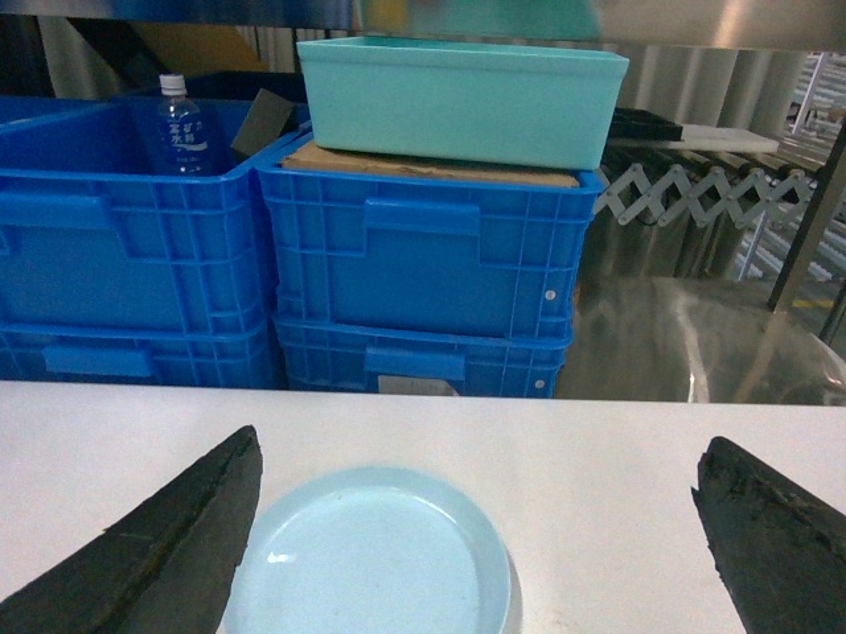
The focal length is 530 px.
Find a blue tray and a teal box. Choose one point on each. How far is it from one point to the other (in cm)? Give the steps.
Blue tray: pixel (370, 555), depth ≈ 37.0 cm
Teal box: pixel (461, 95), depth ≈ 49.8 cm
Offset across the image ≈ 38.5 cm
Depth offset = 49.8 − 37.0 = 12.8 cm
Distance = √(offset across the image² + depth offset²) = √(38.5² + 12.8²) = 40.6 cm
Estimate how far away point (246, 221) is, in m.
0.487
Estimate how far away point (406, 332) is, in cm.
54.1
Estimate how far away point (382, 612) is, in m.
0.334
